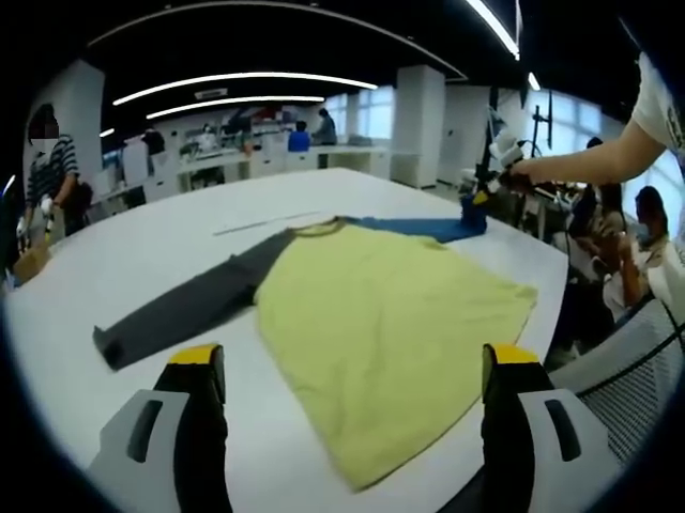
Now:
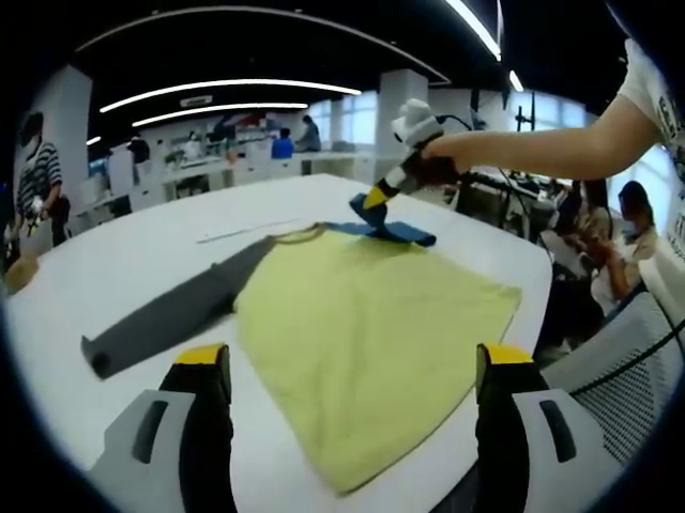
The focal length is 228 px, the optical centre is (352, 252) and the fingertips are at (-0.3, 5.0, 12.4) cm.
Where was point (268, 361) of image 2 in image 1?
[288, 354]
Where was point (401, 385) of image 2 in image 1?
[420, 381]
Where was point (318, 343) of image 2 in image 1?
[338, 337]
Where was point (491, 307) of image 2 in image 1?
[508, 306]
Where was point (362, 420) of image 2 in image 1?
[380, 415]
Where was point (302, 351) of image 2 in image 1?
[322, 344]
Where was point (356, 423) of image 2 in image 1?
[374, 418]
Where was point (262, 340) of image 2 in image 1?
[282, 332]
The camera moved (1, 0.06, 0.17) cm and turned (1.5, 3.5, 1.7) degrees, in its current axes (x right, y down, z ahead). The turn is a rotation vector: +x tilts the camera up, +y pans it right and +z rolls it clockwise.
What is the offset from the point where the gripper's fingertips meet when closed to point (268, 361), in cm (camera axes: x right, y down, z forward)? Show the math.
Match in image 1: (288, 354)
Lens distortion: too large to triangulate
Depth ≈ 20.3 cm
Right of the camera ≈ -8.6 cm
Down from the camera ≈ 11.3 cm
Offset = (right, down, depth) − fingertips = (-8.6, 11.3, 20.3) − (-0.3, 5.0, 12.4) = (-8.3, 6.3, 7.9) cm
Between the fingers? no
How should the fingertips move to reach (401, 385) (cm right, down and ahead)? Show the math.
Match in image 1: (420, 381)
Lens distortion: too large to triangulate
Depth ≈ 18.4 cm
Right of the camera ≈ 4.7 cm
Down from the camera ≈ 12.6 cm
Offset = (right, down, depth) − fingertips = (4.7, 12.6, 18.4) − (-0.3, 5.0, 12.4) = (5.0, 7.6, 6.0) cm
Between the fingers? no
